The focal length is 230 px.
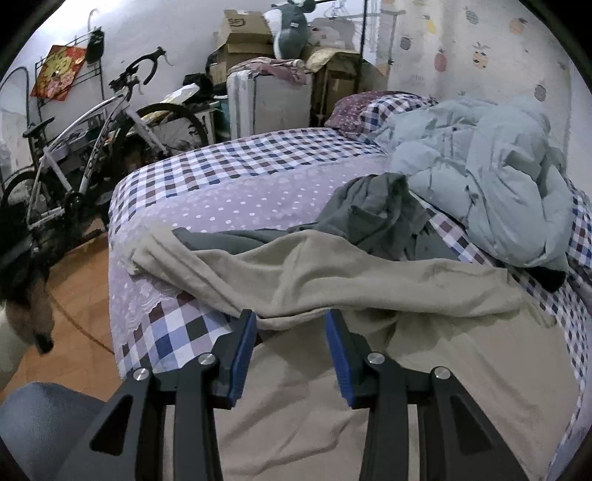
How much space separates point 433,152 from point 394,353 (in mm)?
472

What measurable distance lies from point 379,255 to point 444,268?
0.118 m

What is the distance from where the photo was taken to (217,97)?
1.179 metres

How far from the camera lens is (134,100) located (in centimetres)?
91.2

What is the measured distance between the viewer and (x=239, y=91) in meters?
0.924

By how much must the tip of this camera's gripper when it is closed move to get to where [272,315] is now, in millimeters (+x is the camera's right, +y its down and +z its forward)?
(-18, 12, 57)

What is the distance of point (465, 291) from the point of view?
266mm

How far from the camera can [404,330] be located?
0.222 meters

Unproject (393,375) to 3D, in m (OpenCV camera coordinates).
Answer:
(0.034, 0.040, 0.064)

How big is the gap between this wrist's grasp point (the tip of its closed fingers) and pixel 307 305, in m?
0.056

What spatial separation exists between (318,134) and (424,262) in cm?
64.4

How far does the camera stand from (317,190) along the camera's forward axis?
45.4cm

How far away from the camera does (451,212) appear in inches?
14.97

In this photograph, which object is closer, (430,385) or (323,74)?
(430,385)

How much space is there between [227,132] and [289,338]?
1.533 m

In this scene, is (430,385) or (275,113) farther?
(275,113)

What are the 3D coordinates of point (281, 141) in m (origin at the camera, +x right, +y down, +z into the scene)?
(-0.033, -0.364, 0.657)

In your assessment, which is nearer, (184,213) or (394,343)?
(394,343)

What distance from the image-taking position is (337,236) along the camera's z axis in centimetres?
22.8

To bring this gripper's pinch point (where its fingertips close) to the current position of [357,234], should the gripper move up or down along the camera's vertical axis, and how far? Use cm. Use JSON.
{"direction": "up", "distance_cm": 6.4}

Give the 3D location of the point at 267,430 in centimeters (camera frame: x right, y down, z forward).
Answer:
(-2.1, 15.0, 15.4)

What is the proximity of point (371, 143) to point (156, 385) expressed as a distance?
86.0 centimetres

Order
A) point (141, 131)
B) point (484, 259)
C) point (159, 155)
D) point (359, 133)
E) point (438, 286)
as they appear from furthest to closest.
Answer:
point (159, 155)
point (141, 131)
point (359, 133)
point (484, 259)
point (438, 286)

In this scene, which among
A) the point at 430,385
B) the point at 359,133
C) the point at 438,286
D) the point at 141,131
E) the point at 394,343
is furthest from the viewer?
the point at 141,131

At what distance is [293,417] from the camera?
16.0 cm

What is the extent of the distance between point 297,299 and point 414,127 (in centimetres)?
63.9

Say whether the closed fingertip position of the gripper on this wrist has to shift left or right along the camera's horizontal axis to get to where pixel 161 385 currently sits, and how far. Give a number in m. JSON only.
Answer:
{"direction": "left", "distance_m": 0.047}
